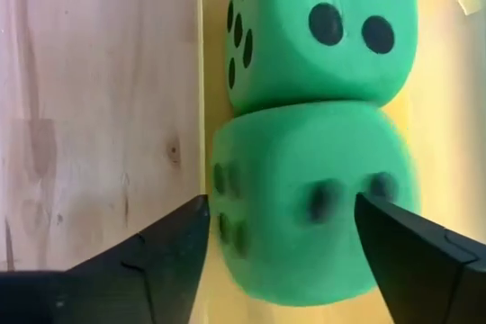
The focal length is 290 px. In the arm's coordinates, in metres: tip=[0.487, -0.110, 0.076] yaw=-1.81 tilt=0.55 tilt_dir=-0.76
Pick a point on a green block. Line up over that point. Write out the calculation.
Green block: pixel (305, 154)
Where the gripper would land: (289, 210)
Error right in the image ≈ 0.003 m
Error up in the image ≈ 0.020 m
Image right, in the arm's axes = (cos(yaw), sin(yaw)) = (cos(-1.81), sin(-1.81)) = (-0.237, -0.972)
Image up, in the arm's axes = (-sin(yaw), cos(yaw)) = (0.972, -0.237)
Move = error right * image right + error up * image up = 0.003 * (-0.237, -0.972) + 0.020 * (0.972, -0.237) = (0.019, -0.008) m
Target = tip + move = (0.487, -0.110) + (0.019, -0.008) = (0.506, -0.118) m
Length of the move = sqrt(0.019^2 + (-0.008)^2) = 0.021 m
Lined up to begin with (within 0.02 m)? 0.021 >= 0.02, so no
